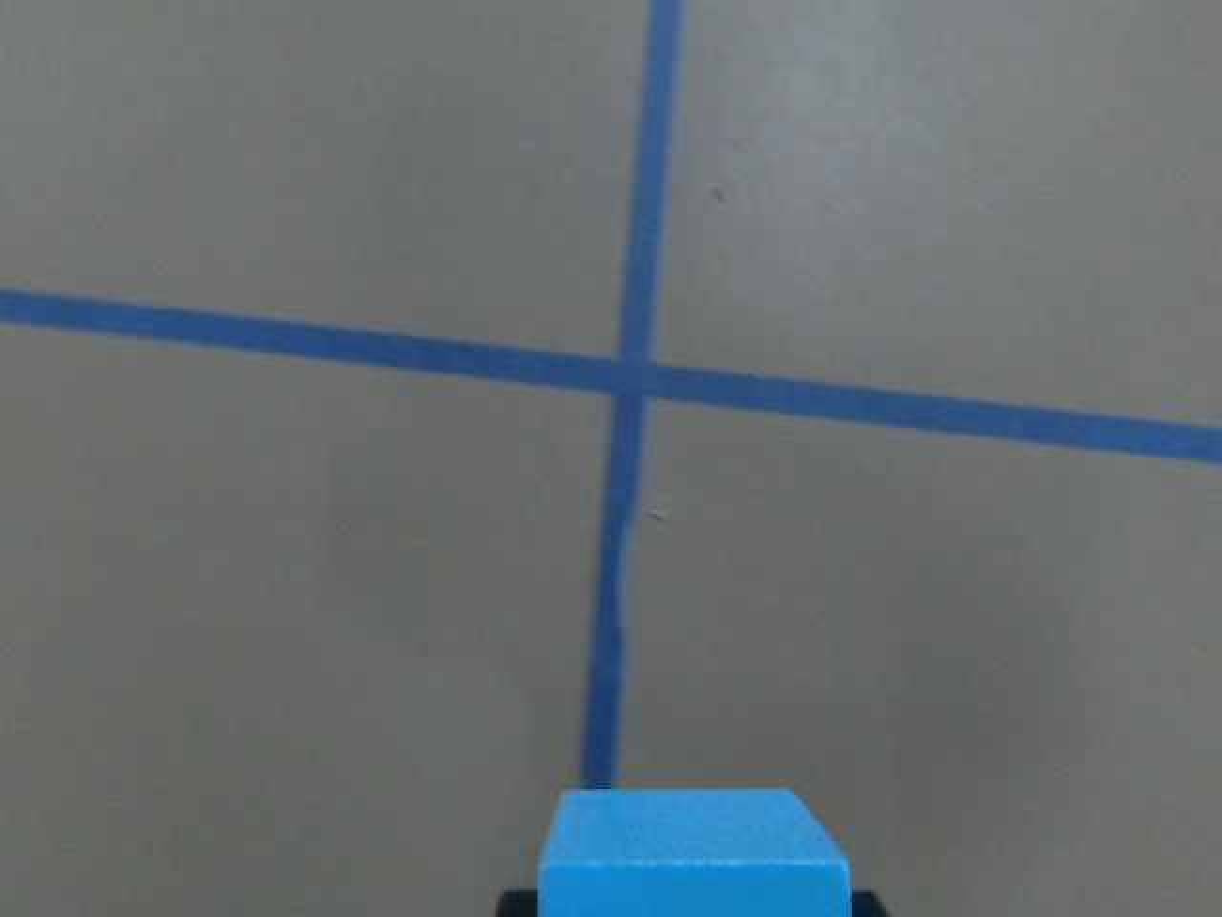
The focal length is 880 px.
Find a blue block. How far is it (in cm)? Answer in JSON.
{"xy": [631, 851], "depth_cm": 13.8}
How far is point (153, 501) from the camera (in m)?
0.259
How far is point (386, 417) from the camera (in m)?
0.259
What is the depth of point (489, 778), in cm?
24.6
